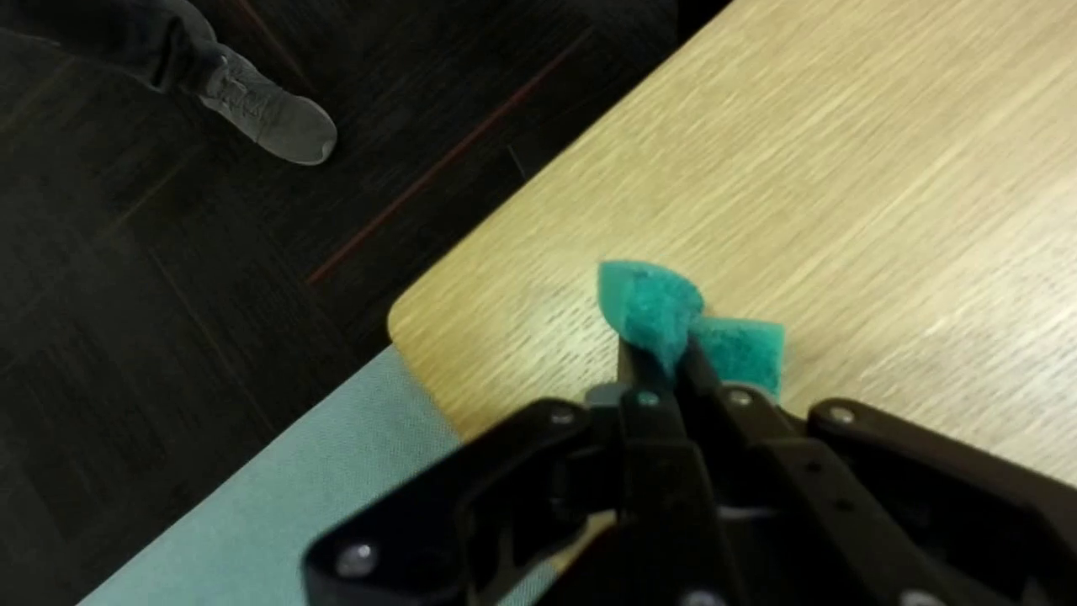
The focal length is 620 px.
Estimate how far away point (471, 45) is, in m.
0.977
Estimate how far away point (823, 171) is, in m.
0.185
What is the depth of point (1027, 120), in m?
0.175
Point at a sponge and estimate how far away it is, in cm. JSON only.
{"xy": [649, 297], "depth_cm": 15.4}
